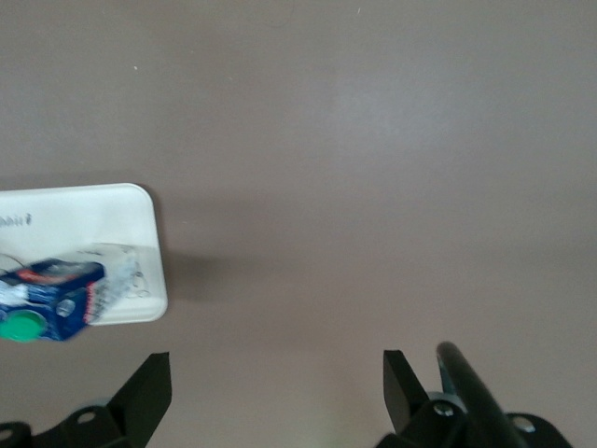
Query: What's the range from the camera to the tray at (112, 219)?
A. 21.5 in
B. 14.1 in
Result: A
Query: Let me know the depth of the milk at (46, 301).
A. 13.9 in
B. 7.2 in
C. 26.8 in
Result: A
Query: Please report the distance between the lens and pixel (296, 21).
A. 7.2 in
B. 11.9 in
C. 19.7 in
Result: C
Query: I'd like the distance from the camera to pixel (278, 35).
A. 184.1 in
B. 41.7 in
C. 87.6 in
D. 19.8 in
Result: D
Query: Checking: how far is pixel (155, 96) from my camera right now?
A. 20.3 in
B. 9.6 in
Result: A
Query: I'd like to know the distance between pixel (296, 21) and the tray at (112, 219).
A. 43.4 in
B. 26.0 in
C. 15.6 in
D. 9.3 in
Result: C
